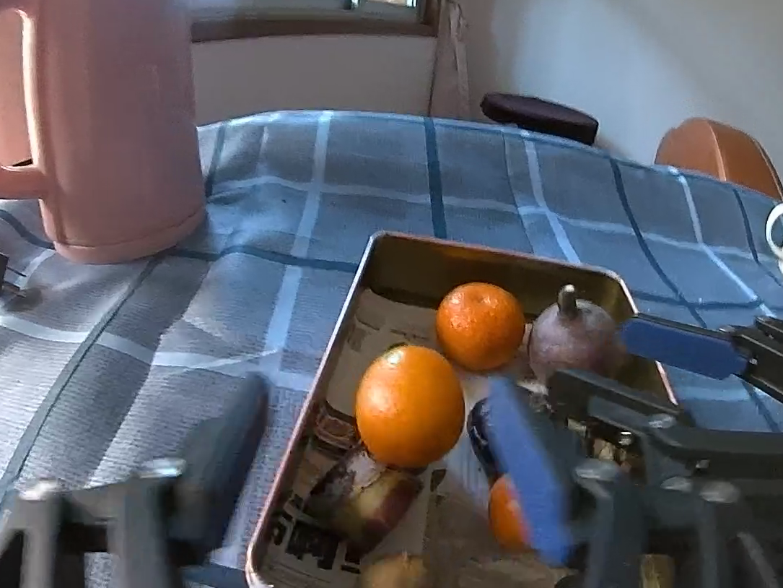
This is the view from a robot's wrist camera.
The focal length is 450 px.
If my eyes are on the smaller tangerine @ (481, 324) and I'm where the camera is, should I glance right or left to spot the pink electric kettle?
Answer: left
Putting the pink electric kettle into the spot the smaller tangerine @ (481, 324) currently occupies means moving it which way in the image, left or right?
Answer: right
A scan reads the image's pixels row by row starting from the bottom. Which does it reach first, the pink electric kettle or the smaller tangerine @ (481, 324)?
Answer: the smaller tangerine
